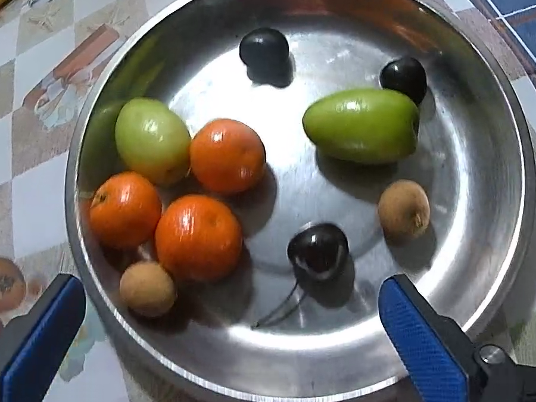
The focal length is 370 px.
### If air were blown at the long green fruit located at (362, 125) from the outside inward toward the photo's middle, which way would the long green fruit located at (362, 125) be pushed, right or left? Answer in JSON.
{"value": "left"}

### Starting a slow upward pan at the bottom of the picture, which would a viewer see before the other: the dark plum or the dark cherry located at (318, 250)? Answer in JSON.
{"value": "the dark cherry"}

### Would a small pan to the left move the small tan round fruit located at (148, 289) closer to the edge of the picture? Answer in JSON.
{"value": "no"}

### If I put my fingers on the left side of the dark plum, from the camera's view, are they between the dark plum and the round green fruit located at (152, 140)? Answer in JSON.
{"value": "yes"}

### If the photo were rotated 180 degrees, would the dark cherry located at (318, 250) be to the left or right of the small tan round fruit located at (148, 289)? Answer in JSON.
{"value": "left"}

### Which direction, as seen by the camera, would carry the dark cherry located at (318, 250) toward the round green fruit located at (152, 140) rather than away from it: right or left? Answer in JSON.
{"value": "left"}

